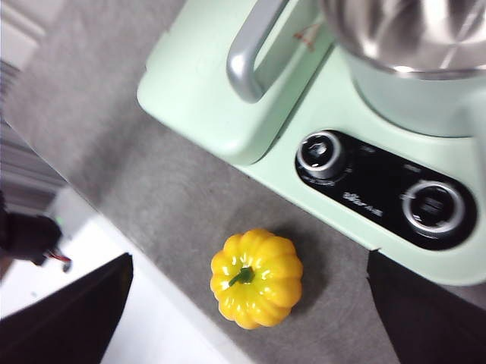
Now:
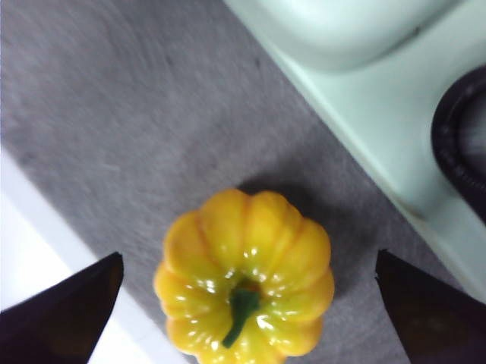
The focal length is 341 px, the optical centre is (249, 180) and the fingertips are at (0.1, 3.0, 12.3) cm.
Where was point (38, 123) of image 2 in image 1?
[161, 240]
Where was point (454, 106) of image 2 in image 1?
[301, 149]
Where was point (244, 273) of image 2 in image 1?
[242, 261]
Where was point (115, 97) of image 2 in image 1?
[192, 216]
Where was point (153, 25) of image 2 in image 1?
[202, 178]
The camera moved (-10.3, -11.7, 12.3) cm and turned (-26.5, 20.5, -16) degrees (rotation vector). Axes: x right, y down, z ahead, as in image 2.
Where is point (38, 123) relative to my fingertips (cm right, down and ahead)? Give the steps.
Match in image 1: (161, 240)
Lens distortion: small
Without the rotation = (161, 240) rotated by (26.5, -20.5, 16) degrees = (9, 20)
Parallax in y = 20 − 123 = -103 px
Pixels from centre = 20 − 180 = -160 px
Depth = (focal length × move down − pixels from centre × move ahead) ÷ parallax = (341 × (-11.7) − (-160) × 12.3) ÷ (-103) = (-3989.7 − (-1968)) ÷ (-103) = -2021.7 ÷ (-103) = 19.6 cm
Right of the camera = (x − centre x) × depth ÷ focal length = (38 − 249) × 19.6 ÷ 341 = -12.1 cm
Down from the camera = (y − centre y) × depth ÷ focal length = (123 − 180) × 19.6 ÷ 341 = -3.3 cm
From the fingertips = (right, down, depth) − fingertips = (-12.1, -3.3, 19.6) − (0.1, 3.0, 12.3) = (-12.2, -6.3, 7.3) cm
Would the fingertips close on that exact spot? no
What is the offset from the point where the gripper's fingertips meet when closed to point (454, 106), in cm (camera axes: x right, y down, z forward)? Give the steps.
Match in image 1: (301, 149)
Lens distortion: small
Without the rotation = (301, 149) rotated by (26.5, -20.5, 16) degrees = (208, -30)
Parallax in x = 208 − 454 = -246 px
Pixels from centre = 208 − 249 = -41 px
Depth = (focal length × move right − pixels from centre × move ahead) ÷ parallax = (341 × (-10.3) − (-41) × 12.3) ÷ (-246) = (-3512.3 − (-504.3)) ÷ (-246) = -3008 ÷ (-246) = 12.2 cm
Right of the camera = (x − centre x) × depth ÷ focal length = (454 − 249) × 12.2 ÷ 341 = 7.3 cm
Down from the camera = (y − centre y) × depth ÷ focal length = (106 − 180) × 12.2 ÷ 341 = -2.6 cm
From the fingertips = (right, down, depth) − fingertips = (7.3, -2.6, 12.2) − (0.1, 3.0, 12.3) = (7.2, -5.6, -0.1) cm
Would the fingertips close on that exact spot? no
